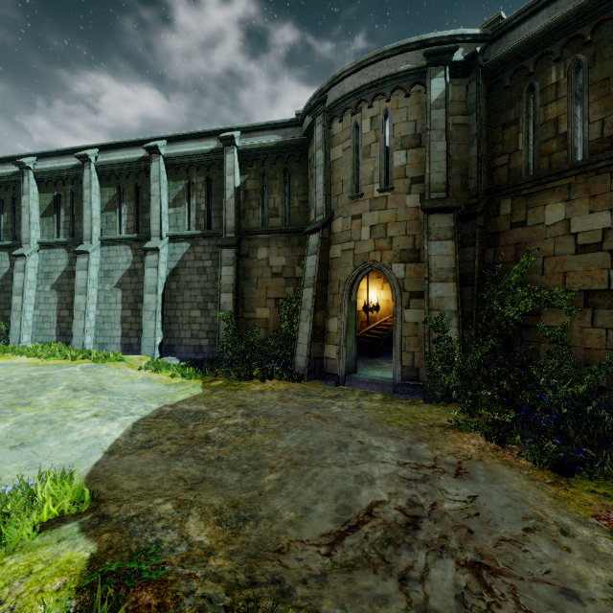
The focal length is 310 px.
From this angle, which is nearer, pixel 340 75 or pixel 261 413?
pixel 261 413

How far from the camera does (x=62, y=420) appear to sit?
575cm

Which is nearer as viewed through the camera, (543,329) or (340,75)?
(543,329)

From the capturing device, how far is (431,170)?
8.91 metres

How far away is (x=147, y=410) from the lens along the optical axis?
22.3ft

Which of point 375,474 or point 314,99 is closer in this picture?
point 375,474

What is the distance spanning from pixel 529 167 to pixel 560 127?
99 cm

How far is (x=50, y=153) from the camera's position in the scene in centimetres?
1538

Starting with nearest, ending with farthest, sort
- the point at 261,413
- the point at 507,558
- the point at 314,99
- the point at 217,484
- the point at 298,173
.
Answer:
1. the point at 507,558
2. the point at 217,484
3. the point at 261,413
4. the point at 314,99
5. the point at 298,173

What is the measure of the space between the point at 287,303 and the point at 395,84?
8224 mm

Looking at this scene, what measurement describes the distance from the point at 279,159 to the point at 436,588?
13.9 metres

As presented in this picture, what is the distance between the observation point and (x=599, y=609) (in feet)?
8.31

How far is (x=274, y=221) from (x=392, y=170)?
5.54 meters

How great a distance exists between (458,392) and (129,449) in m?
7.29

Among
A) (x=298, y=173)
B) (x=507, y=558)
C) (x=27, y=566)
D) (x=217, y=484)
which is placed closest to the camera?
(x=27, y=566)

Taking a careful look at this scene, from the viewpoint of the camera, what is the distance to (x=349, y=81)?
10109 mm

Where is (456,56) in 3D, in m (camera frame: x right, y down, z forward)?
(4.31, -7.17, 8.80)

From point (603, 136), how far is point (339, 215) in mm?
6797

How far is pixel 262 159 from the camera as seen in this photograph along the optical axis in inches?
522

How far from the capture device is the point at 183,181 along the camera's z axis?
46.1 feet

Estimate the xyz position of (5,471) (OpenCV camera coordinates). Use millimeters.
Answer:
(-4254, 2333, 4328)

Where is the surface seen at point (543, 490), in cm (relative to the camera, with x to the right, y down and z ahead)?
(321, 249, 414)

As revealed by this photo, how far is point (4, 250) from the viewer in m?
16.1
